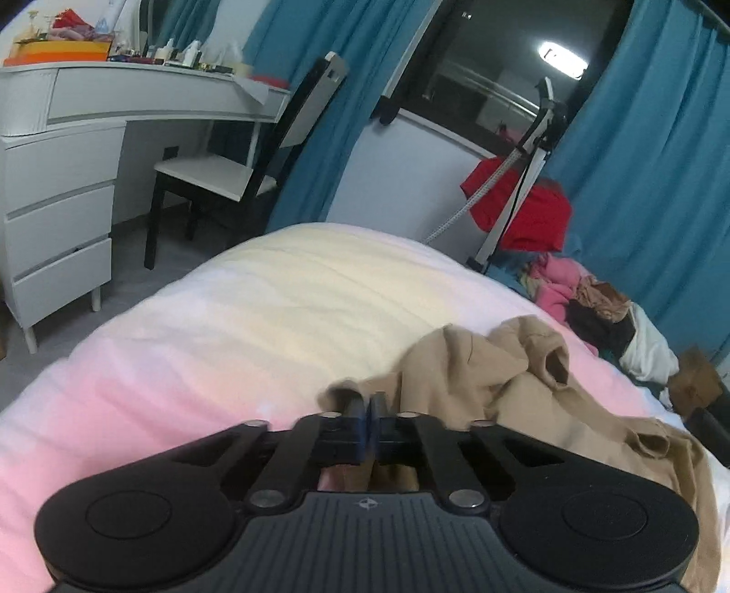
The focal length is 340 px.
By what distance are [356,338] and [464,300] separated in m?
0.145

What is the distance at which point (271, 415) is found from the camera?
16.3 centimetres

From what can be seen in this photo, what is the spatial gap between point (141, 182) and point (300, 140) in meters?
0.734

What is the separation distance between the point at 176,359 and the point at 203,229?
152.9cm

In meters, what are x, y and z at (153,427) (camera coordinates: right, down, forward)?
(-0.106, 0.054, 0.139)

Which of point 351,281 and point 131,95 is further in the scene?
point 131,95

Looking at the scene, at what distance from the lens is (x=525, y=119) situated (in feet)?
4.061

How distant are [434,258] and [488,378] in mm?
205

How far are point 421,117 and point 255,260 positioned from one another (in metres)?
1.342

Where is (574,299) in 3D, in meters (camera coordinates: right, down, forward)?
(0.732, -0.064, 1.059)

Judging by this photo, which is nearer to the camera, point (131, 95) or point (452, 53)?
point (131, 95)

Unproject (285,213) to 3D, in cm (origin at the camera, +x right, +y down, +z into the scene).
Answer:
(-38.0, -48.0, 149.8)

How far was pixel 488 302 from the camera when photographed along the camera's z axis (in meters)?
0.342

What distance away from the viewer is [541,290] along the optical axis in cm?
110.1

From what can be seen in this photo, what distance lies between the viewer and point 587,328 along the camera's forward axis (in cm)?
99.9

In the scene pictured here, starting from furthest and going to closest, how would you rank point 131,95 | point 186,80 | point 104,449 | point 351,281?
point 186,80 → point 131,95 → point 351,281 → point 104,449

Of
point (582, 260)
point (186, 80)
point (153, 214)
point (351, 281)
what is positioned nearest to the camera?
point (351, 281)

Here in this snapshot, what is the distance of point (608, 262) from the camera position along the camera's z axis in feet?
4.132

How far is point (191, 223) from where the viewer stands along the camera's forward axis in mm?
1327

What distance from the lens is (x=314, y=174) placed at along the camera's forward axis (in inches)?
55.15

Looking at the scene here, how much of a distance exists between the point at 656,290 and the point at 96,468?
1869mm

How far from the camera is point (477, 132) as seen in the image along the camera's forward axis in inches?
51.21
